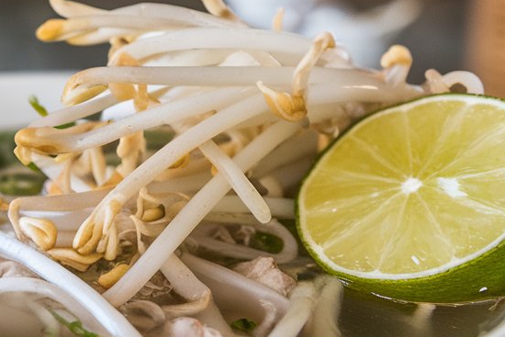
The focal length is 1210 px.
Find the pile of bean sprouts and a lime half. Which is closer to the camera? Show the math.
Pile of bean sprouts: pixel (189, 175), depth ≈ 28.7 cm
Lime half: pixel (433, 199), depth ≈ 26.0 cm
Comparison: 26.0 < 28.7
Answer: lime half
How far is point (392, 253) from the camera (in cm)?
25.7
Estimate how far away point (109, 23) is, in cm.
29.0
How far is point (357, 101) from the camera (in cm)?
28.9
